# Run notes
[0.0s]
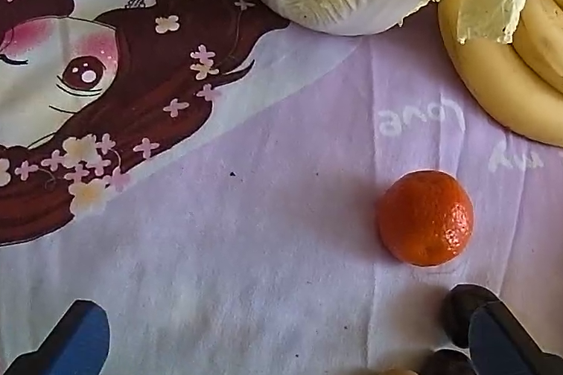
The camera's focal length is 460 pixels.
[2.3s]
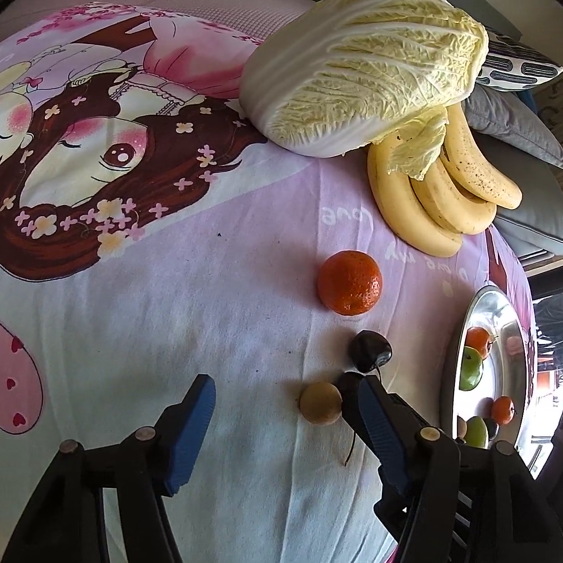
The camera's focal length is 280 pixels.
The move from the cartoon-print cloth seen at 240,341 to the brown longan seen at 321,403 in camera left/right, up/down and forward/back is 4.3 centimeters right, 3.4 centimeters down and 0.1 centimeters back.
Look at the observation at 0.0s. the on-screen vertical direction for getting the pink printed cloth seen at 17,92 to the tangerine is down
